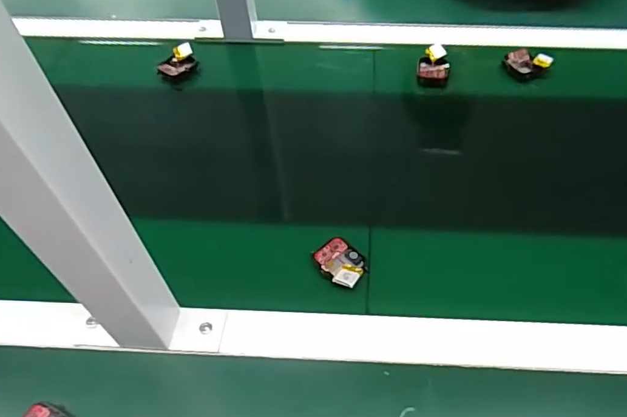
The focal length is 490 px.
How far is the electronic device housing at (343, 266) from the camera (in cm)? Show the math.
Edge pixels: (320, 247), (360, 279)
Actual span ≈ 4.6 cm
Span in pixels = √((360 - 320)² + (279 - 247)²) = 51 px
Distance = focal length × actual span / span in pixels = 490 × 4.6 / 51 = 44.2 cm
